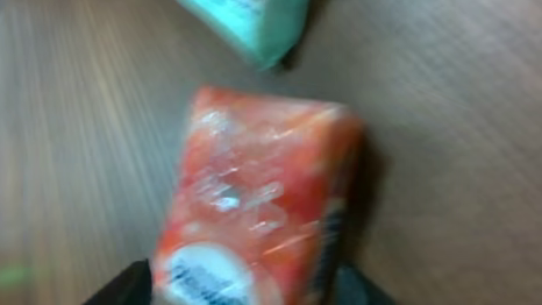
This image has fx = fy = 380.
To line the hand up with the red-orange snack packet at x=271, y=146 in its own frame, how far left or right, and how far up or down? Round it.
Move the gripper 1 cm to the right and 2 cm up.
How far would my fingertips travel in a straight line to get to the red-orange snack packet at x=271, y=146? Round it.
It's 4 cm.
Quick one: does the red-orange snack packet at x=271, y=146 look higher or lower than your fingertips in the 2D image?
In the 2D image, the red-orange snack packet at x=271, y=146 appears higher than the fingertips.
